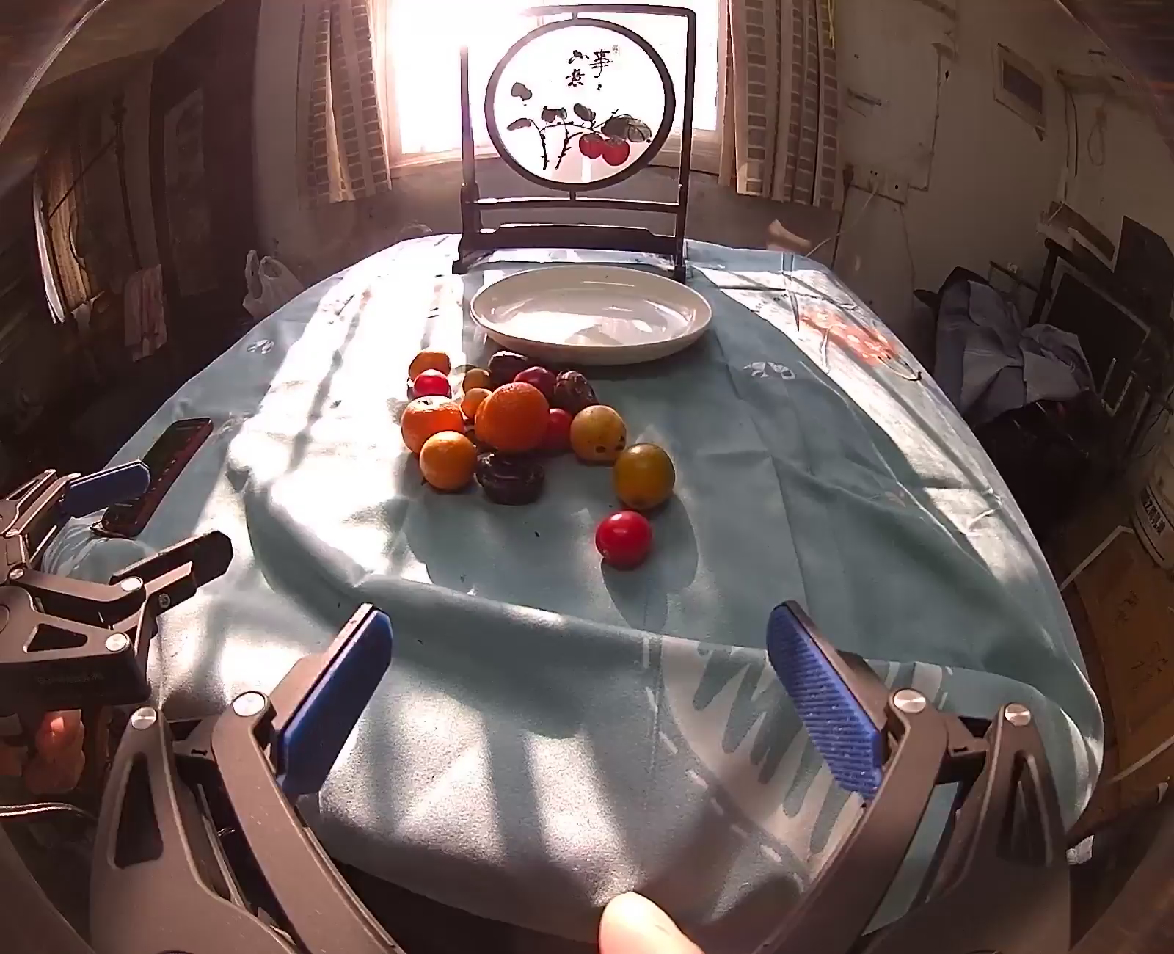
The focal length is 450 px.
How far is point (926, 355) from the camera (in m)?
0.973
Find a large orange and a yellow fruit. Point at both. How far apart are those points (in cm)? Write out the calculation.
Large orange: pixel (511, 419), depth ≈ 27.1 cm
Yellow fruit: pixel (642, 475), depth ≈ 26.1 cm
Difference across the image ≈ 8.5 cm
Depth difference = 27.1 − 26.1 = 1.0 cm
Distance = √(difference across the image² + depth difference²) = √(8.5² + 1.0²) = 8.6 cm
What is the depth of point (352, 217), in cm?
121.4
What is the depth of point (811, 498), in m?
0.268
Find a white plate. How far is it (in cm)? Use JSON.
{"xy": [560, 312], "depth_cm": 49.3}
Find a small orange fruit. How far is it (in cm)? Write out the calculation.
Location: (446, 455)
Edge pixels: (447, 431), (447, 491)
Apparent size = 491 − 431 = 60 px
True size ≈ 3.8 cm
Depth = focal length × true size ÷ apparent size = 450 × 3.8 ÷ 60 = 28.5 cm
